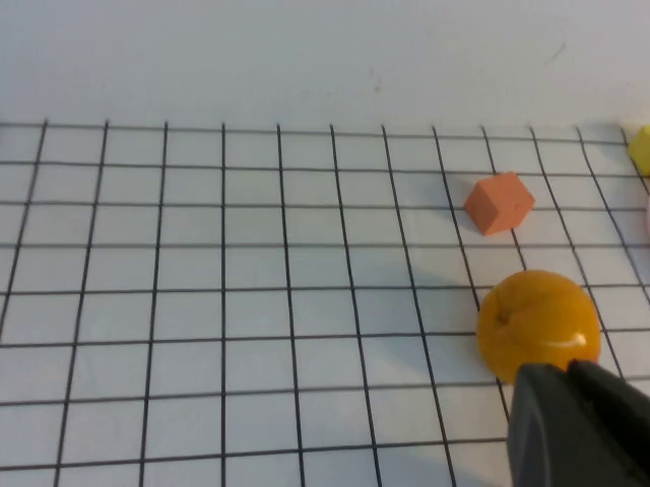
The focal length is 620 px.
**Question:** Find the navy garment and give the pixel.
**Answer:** Not in view.

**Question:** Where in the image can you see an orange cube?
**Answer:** (498, 201)

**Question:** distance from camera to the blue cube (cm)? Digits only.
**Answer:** Not in the image.

